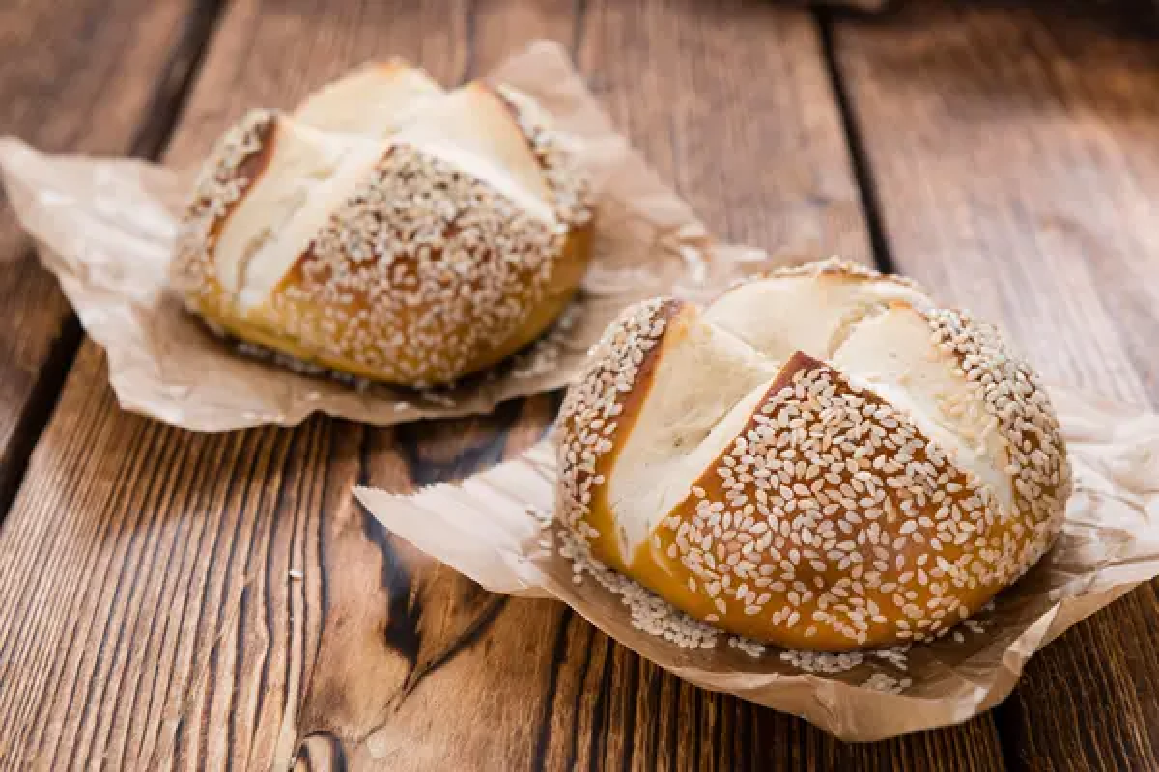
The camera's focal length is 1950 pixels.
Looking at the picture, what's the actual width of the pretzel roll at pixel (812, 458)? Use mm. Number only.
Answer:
92
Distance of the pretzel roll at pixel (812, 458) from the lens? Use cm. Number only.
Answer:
34.7
